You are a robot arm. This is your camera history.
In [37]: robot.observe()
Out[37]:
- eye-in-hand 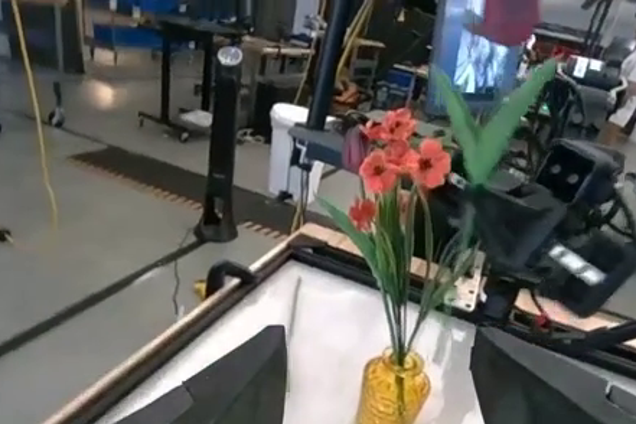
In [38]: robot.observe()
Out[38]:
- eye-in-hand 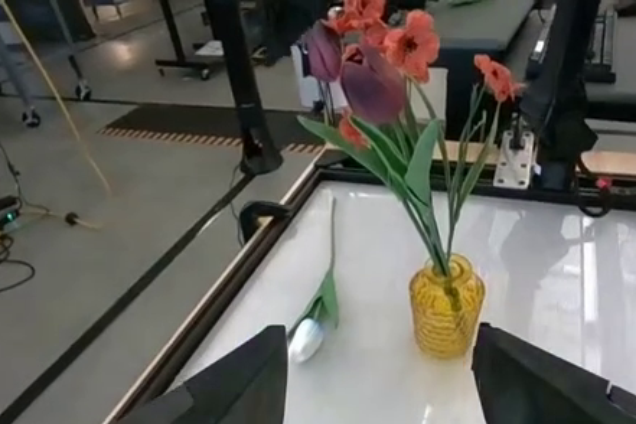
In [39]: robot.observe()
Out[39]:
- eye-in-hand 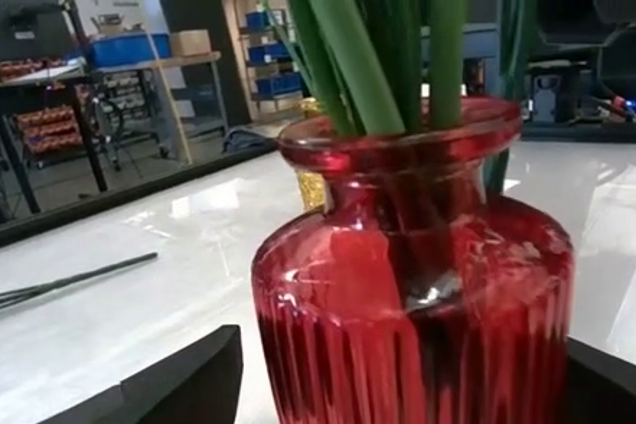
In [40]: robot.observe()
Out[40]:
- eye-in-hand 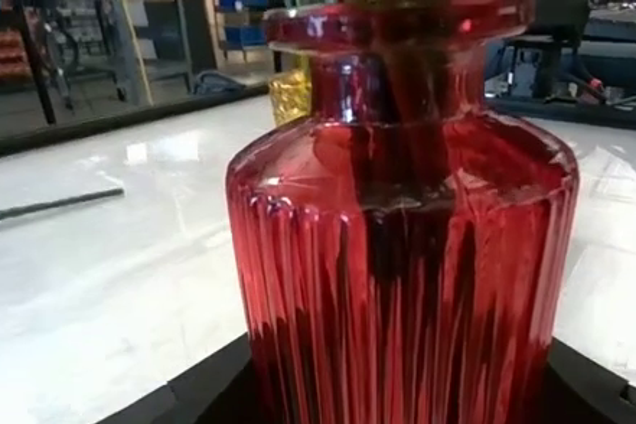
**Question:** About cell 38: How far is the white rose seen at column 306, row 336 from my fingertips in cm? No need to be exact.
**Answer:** 39 centimetres

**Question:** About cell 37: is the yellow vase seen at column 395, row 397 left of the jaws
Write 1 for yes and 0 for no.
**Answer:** 0

